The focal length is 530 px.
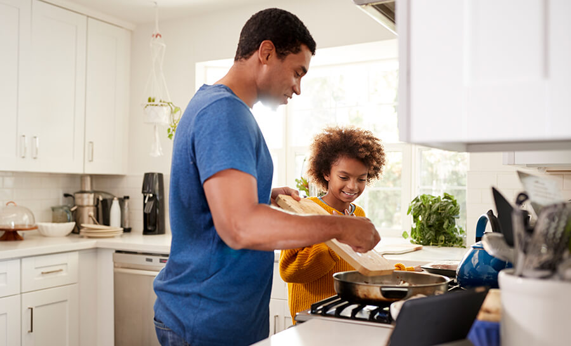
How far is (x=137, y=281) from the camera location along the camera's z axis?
11.2ft

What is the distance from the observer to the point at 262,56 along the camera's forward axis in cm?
146

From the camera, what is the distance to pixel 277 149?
414 cm

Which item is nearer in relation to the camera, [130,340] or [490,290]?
[490,290]

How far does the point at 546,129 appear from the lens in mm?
700

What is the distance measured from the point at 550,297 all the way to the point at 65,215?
3.81 meters

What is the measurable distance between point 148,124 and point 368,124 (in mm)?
1753

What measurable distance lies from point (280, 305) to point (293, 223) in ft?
6.25

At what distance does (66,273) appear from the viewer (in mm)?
3350

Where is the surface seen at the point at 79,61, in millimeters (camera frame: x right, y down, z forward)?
(-1512, -820, 3861)

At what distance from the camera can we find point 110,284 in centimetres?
354

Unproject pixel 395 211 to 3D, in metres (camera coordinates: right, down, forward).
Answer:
(0.79, 0.28, 3.76)

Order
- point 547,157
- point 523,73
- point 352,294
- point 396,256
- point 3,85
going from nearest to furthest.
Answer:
point 523,73 → point 352,294 → point 547,157 → point 396,256 → point 3,85

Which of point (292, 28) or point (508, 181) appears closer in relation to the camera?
point (292, 28)

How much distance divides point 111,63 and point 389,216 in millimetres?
2448

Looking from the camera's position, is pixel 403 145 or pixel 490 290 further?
pixel 403 145

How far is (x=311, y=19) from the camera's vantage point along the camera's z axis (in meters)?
3.62

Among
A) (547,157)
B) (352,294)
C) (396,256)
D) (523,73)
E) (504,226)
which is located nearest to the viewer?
(523,73)

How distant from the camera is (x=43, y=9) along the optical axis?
11.8 ft

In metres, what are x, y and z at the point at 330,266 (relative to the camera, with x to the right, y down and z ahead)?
(0.15, 0.32, 1.82)

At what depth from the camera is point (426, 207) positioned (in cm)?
324

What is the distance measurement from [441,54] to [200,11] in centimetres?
350

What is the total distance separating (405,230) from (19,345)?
8.34 feet
